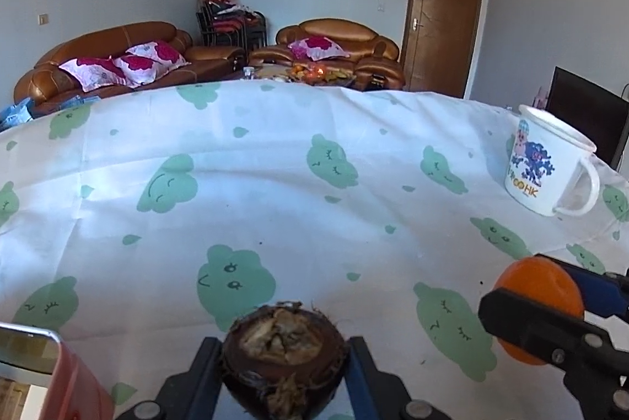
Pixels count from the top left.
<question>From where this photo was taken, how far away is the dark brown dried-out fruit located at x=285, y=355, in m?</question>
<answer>~0.101 m</answer>
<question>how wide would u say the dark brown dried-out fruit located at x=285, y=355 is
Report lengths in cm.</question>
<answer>~4.0 cm</answer>
